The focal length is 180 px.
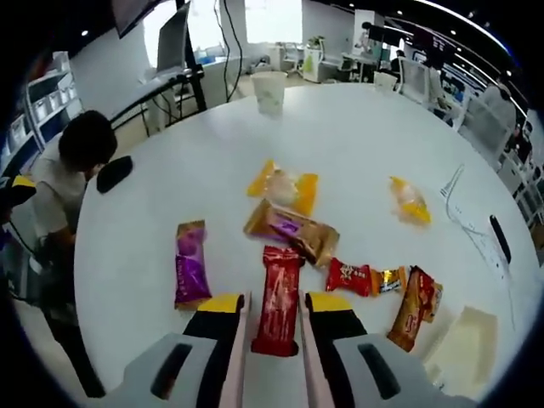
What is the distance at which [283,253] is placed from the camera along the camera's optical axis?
15.6 centimetres

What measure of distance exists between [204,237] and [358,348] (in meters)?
0.171

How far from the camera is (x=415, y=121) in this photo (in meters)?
0.367

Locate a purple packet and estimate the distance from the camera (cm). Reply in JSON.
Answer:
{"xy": [191, 262], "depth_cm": 14.9}

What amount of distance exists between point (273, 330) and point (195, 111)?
9.196ft

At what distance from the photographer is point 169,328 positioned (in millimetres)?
121

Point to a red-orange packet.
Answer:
(416, 306)

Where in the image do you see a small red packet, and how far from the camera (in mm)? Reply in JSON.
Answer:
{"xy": [348, 277], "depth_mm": 139}

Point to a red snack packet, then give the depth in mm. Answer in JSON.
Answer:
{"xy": [276, 300], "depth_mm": 129}

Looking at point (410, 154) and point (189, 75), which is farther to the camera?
point (189, 75)

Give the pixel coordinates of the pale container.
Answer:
(466, 349)

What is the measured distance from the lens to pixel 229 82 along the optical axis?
5.474 ft

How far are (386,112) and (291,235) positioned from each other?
0.473 m

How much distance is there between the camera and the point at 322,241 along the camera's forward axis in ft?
0.522

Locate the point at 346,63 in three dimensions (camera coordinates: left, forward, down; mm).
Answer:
(-1281, 2232, -2645)

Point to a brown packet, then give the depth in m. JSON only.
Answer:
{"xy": [291, 230], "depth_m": 0.161}

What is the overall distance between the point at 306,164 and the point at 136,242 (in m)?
0.250

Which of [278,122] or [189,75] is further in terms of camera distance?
[189,75]

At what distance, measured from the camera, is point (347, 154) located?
0.253 metres

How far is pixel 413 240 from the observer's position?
0.164 m

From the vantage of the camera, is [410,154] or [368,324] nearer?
[368,324]

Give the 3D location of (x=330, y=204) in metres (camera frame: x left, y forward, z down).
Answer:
(-0.063, 0.198, -0.007)

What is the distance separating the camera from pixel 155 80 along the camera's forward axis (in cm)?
36.1
